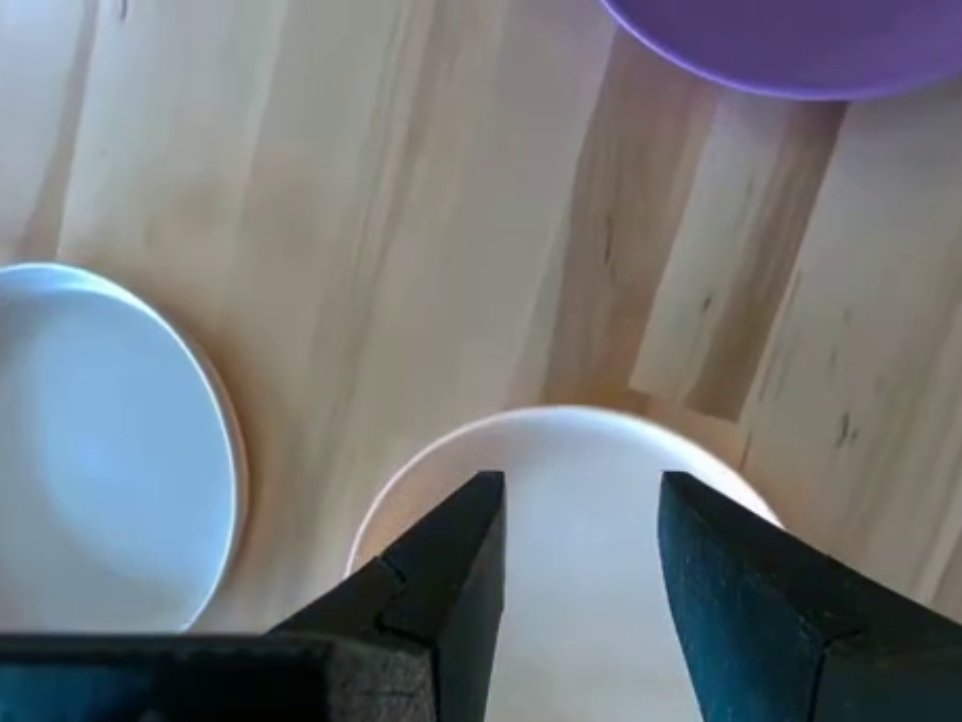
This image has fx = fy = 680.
Q: Compute the distance along the gripper's forward axis from the finger tips to the off-white plate at x=64, y=451. Answer in mm.
A: About 195 millimetres
Q: teleop check: sideways distance from claw to the off-white plate at x=64, y=451 (mm)?
A: Left by 233 millimetres
